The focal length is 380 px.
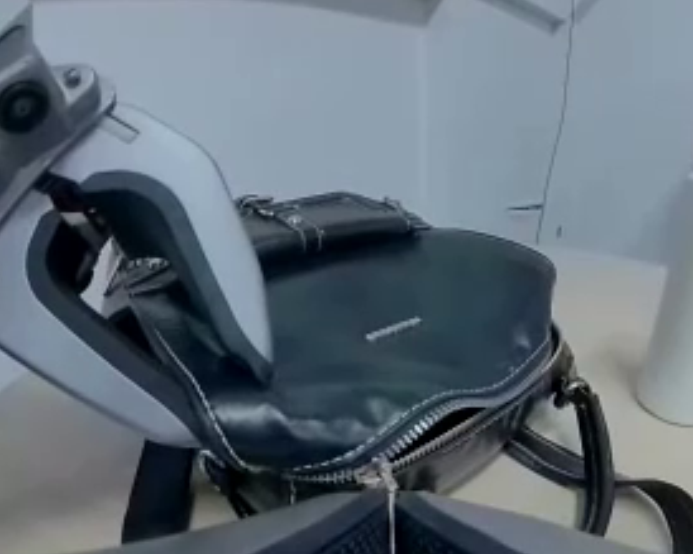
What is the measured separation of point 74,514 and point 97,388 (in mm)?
156

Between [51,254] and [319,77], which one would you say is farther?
[319,77]

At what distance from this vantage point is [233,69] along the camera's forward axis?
881mm

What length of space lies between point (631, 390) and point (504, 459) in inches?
5.28

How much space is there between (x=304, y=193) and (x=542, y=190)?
997 mm

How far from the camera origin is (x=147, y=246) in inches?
6.09

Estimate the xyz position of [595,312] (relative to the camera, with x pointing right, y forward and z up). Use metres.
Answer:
(0.277, 0.372, -0.037)

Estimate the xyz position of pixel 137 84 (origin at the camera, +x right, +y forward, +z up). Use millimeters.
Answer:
(-473, 780, 432)

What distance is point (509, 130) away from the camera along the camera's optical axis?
131.1 centimetres

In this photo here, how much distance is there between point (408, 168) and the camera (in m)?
1.220

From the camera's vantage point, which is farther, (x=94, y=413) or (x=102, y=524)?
(x=94, y=413)

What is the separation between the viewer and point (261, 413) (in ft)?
0.398

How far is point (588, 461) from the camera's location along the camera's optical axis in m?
0.172

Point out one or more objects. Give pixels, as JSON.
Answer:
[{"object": "zipper", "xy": [469, 411]}]

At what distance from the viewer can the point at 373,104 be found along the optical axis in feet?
3.595

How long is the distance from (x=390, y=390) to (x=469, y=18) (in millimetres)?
1360

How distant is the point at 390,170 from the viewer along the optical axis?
119.4 cm

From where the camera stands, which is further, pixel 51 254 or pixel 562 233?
pixel 562 233
